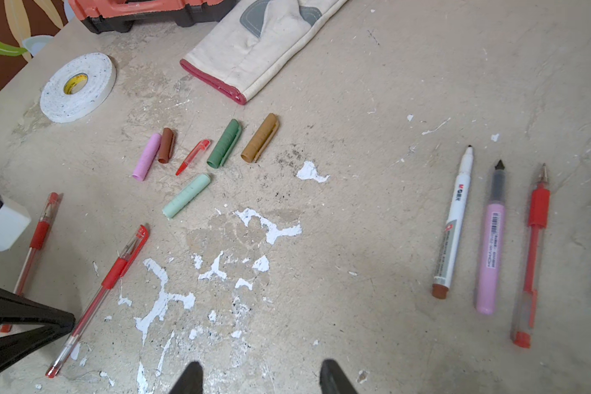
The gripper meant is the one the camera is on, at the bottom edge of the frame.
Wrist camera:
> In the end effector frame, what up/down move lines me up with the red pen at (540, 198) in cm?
0.5cm up
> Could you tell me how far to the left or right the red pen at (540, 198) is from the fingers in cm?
21.2cm to the right
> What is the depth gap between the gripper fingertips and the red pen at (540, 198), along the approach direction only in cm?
13.6cm
